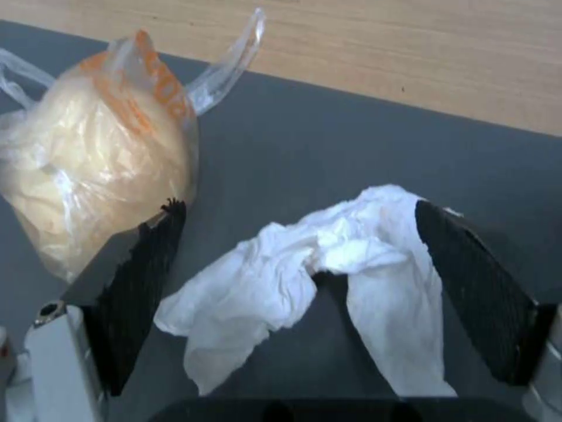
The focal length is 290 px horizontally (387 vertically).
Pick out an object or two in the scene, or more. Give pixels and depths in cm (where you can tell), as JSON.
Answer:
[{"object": "crumpled white tissue", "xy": [305, 275], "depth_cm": 11.7}, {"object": "small clear bag", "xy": [94, 153]}]

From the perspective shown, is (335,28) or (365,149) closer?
(365,149)

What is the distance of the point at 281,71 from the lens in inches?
9.24

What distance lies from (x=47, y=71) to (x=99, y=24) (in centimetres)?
7.3

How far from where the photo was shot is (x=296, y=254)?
0.120 metres

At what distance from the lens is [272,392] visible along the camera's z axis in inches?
4.57

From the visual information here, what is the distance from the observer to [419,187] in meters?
0.172

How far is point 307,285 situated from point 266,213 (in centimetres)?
5.1

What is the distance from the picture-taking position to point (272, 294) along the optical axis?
11.3cm

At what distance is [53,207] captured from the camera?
0.111 meters

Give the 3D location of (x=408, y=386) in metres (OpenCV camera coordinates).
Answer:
(0.049, 0.052, 0.110)

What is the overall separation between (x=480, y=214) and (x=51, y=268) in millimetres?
219

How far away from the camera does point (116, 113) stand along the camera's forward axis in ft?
0.388

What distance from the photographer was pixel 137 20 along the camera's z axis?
27.9 cm

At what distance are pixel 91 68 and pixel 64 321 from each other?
0.097 m

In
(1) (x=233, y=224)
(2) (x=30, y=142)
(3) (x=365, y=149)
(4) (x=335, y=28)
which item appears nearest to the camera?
(2) (x=30, y=142)

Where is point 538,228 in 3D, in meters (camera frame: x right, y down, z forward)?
(0.147, 0.008, 0.162)

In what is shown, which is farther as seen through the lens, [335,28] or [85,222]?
[335,28]
